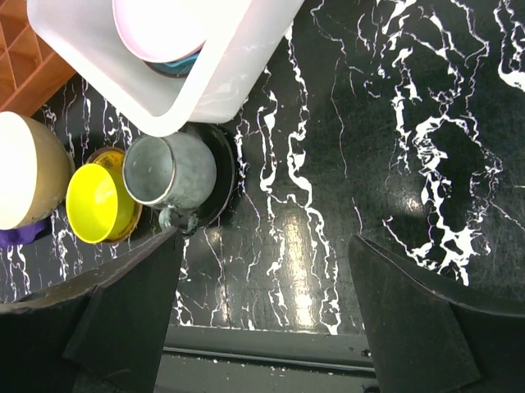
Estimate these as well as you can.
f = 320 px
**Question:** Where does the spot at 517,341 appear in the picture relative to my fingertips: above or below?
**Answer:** below

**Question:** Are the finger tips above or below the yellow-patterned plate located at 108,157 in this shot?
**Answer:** below

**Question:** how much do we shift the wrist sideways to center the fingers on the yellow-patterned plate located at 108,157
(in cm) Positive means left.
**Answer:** 24.5

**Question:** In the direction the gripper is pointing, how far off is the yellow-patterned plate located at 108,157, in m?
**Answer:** 0.295

